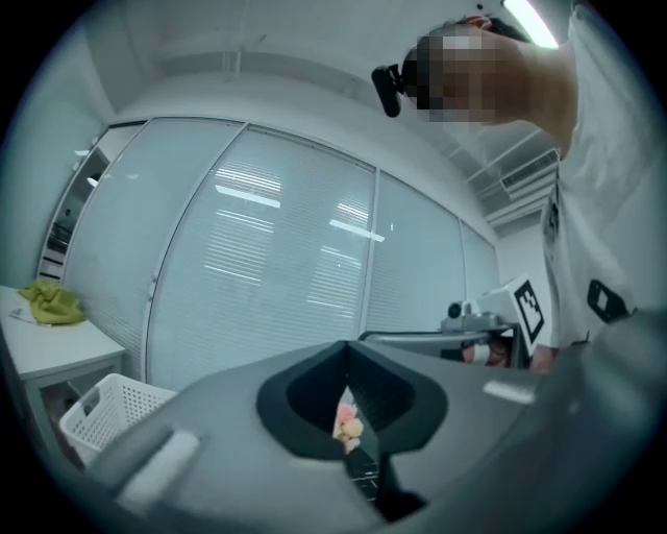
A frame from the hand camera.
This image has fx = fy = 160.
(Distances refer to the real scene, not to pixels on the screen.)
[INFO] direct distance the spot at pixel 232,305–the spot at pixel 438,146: 285.7 centimetres
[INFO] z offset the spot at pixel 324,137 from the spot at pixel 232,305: 42.0 centimetres
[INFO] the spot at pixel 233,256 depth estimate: 72.7 centimetres
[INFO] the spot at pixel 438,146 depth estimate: 165.5 centimetres
